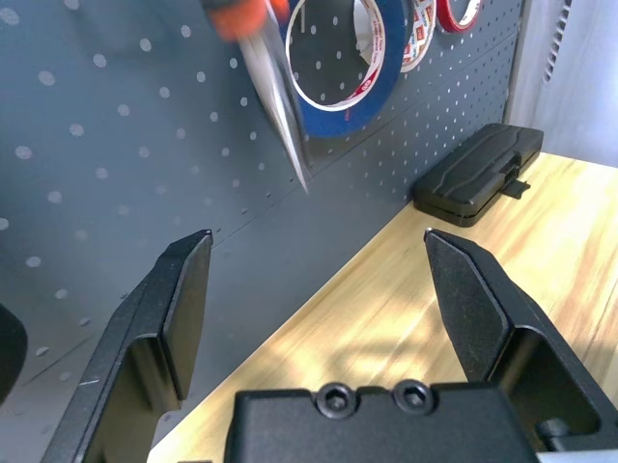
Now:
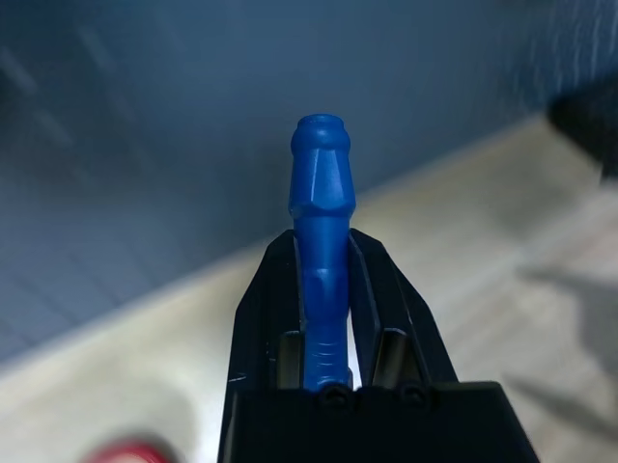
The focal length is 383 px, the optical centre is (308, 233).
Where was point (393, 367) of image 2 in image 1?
on the gripper
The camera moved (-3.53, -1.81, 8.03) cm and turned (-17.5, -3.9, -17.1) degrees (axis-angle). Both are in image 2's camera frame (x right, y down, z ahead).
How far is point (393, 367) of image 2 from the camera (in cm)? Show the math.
Match in image 1: it moves with the camera, so can't triangulate
Estimated depth ≈ 8.9 cm
